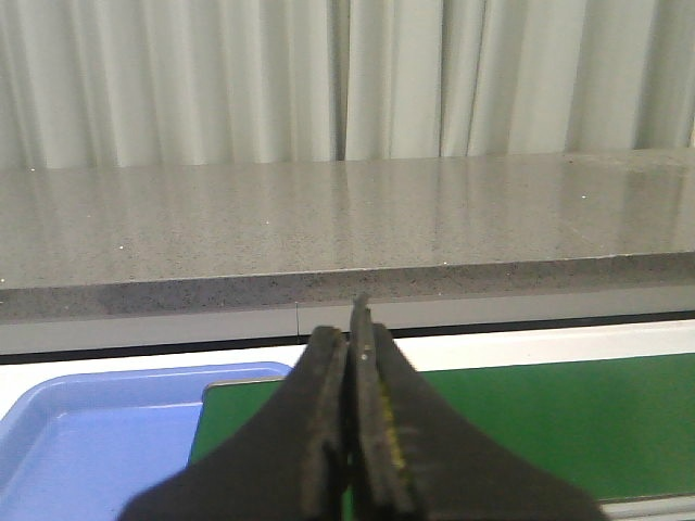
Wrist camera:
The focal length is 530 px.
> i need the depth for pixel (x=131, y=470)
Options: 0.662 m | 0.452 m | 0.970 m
0.452 m
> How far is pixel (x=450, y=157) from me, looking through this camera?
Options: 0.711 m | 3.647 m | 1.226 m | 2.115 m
1.226 m
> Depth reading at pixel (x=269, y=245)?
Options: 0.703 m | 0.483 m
0.703 m
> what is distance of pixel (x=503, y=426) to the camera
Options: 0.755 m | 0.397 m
0.397 m
